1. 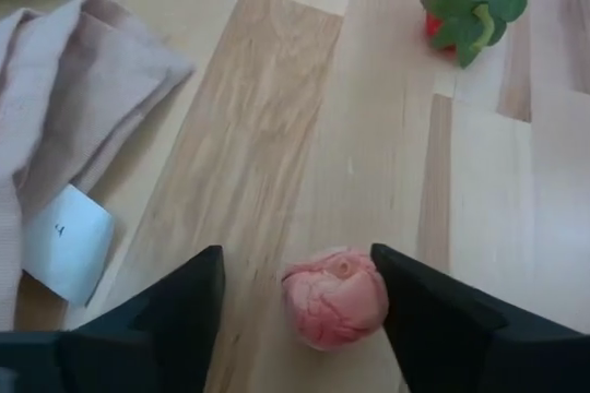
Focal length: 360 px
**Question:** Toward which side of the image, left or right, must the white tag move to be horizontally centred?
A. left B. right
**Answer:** B.

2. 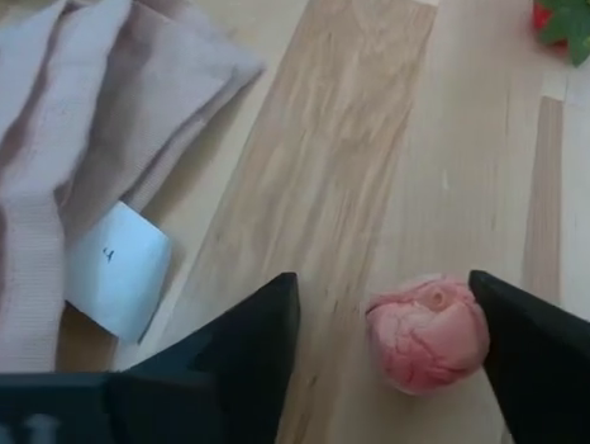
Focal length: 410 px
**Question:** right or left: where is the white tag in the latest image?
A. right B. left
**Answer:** B.

